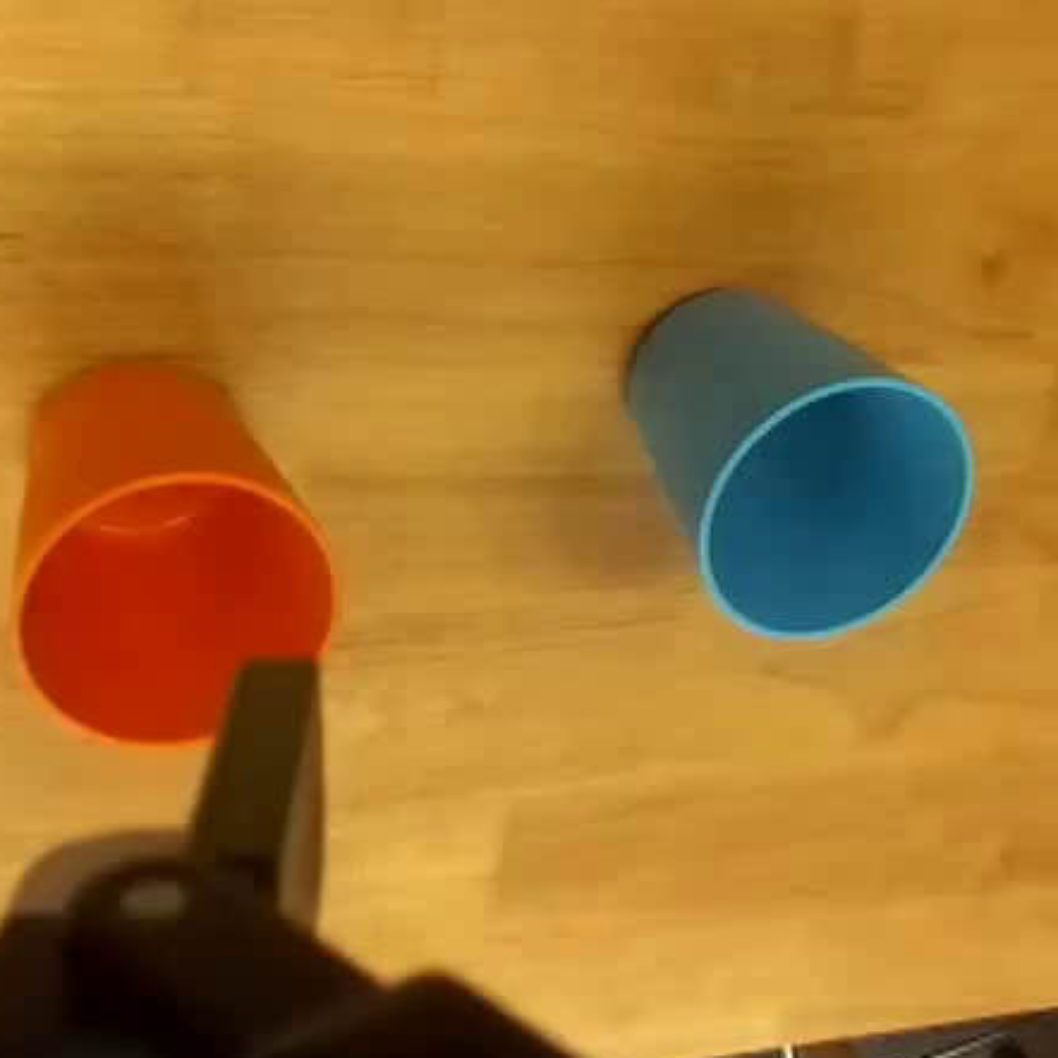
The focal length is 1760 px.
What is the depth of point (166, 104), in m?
0.43
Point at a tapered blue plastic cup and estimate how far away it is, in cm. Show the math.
Pixel: (829, 525)
Edge pixels: (738, 291), (880, 613)
Apparent size = √((880 − 738)² + (613 − 291)²) = 352 px
True size ≈ 9.7 cm
Distance from the camera = focal length × true size / apparent size = 1760 × 9.7 / 352 = 48.5 cm
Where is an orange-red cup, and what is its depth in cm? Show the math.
Pixel: (168, 544)
Edge pixels: (174, 365), (174, 740)
Apparent size = 740 − 365 = 375 px
True size ≈ 9.7 cm
Distance from the camera = focal length × true size / apparent size = 1760 × 9.7 / 375 = 45.5 cm
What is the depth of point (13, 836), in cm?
53.5
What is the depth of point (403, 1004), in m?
0.10
